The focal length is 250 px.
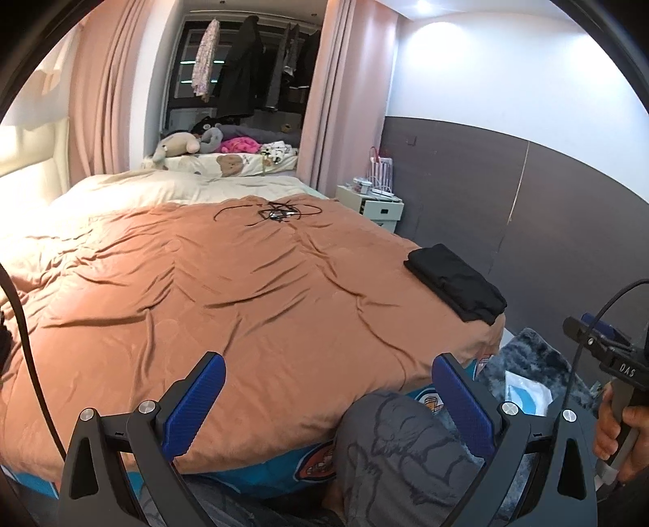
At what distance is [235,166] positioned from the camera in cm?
155.6

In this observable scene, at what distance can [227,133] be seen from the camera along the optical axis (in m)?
1.56

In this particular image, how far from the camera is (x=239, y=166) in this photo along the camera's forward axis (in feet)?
5.15

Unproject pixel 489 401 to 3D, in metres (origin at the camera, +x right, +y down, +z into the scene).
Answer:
(0.061, 0.046, 0.070)

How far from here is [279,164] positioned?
1699 millimetres

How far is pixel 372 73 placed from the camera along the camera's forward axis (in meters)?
1.45

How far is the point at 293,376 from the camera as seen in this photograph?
0.35 metres

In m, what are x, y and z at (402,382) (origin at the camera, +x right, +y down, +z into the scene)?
(0.124, 0.166, 0.368)

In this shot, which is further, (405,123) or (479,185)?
(405,123)

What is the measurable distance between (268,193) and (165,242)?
0.69 metres

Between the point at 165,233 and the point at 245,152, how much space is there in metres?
1.23

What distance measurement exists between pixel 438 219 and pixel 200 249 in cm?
152.2

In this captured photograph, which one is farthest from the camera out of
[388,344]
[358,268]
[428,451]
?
[358,268]

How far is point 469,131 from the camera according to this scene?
3.937ft

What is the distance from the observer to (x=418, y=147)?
158.7 centimetres

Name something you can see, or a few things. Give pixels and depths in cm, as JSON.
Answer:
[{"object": "black pants", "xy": [456, 288], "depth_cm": 59.2}, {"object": "orange cover", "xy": [227, 292], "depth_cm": 50.2}]

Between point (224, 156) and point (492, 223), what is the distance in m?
1.82

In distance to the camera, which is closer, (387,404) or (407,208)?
(387,404)
